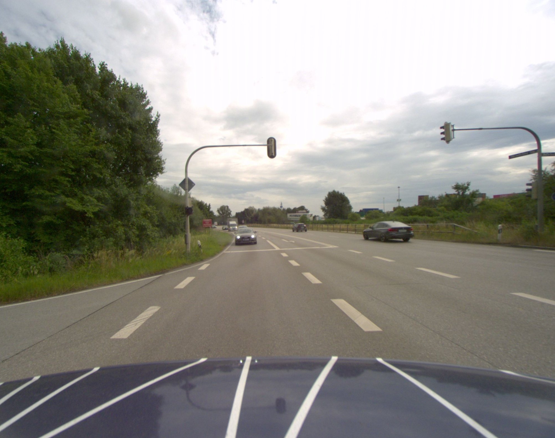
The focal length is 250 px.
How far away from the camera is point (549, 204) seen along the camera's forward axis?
2144cm

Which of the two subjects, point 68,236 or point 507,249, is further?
point 507,249

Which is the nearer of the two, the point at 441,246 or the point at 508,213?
the point at 441,246

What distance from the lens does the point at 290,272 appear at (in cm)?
873

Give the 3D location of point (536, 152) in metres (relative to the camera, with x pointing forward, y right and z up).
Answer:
(13.95, 12.37, 3.18)

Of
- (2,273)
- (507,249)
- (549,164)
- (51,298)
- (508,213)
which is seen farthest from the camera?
(549,164)

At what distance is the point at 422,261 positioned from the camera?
10.3m

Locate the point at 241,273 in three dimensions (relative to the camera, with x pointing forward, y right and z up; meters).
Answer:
(8.91, -1.35, -1.96)

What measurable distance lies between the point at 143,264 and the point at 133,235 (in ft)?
17.6

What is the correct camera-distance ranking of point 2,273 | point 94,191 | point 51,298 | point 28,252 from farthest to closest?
point 94,191, point 28,252, point 2,273, point 51,298

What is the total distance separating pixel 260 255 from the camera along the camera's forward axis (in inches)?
558

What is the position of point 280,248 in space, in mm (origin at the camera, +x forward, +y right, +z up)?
(17491, 81, -2033)

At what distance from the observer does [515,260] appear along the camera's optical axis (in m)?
10.4

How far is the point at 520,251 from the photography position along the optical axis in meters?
12.8

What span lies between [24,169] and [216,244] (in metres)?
13.7

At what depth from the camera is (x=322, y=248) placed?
16.8 meters

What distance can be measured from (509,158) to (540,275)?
9793 mm

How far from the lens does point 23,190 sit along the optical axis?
8052mm

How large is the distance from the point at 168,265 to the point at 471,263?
36.5 ft

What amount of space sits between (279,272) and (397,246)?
1023 centimetres

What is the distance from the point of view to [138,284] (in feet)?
24.7

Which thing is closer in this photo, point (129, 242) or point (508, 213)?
point (129, 242)

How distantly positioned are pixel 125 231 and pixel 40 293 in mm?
7124
